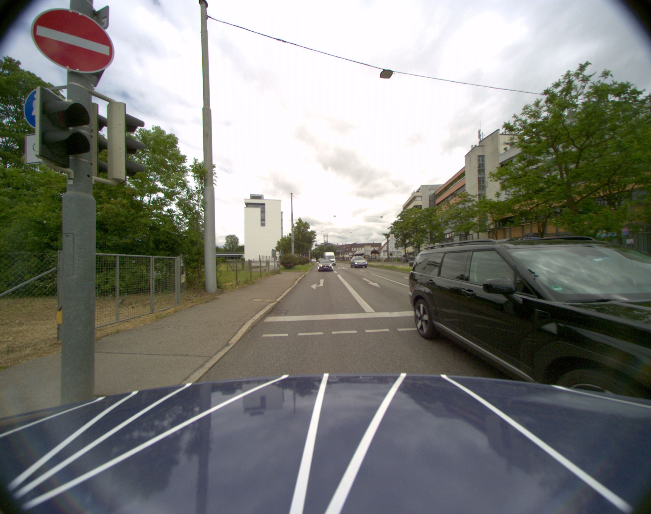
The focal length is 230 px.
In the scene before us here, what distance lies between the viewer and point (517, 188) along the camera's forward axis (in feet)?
26.6

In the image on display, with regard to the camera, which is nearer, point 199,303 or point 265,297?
point 199,303

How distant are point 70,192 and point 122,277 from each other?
6.87 metres

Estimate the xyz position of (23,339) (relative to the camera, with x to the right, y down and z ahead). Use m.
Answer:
(-6.07, 1.60, 4.58)

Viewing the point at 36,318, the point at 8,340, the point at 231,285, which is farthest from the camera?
the point at 231,285

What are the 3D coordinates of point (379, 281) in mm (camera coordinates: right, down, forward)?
(3394, 1457, 14826)

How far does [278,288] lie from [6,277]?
8.81 m

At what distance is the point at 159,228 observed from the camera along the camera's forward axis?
26.8 ft

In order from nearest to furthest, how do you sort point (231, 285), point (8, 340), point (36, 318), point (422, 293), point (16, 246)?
point (422, 293) → point (8, 340) → point (36, 318) → point (16, 246) → point (231, 285)

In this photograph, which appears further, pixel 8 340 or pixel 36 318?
pixel 36 318

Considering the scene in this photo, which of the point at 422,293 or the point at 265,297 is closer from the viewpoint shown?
the point at 422,293

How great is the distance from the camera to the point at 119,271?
7481mm

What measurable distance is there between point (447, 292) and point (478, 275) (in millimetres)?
1591

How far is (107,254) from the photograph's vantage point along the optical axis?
7550mm

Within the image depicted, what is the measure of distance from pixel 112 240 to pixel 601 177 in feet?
52.1

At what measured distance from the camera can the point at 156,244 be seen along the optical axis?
325 inches

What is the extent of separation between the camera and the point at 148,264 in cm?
590

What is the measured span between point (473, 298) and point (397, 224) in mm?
56519

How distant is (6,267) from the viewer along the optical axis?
672 cm

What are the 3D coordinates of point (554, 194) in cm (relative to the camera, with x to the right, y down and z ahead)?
(854, -244, 856)

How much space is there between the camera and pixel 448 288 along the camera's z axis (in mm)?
3401

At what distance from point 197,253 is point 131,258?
2058 mm

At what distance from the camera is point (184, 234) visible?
8994 mm
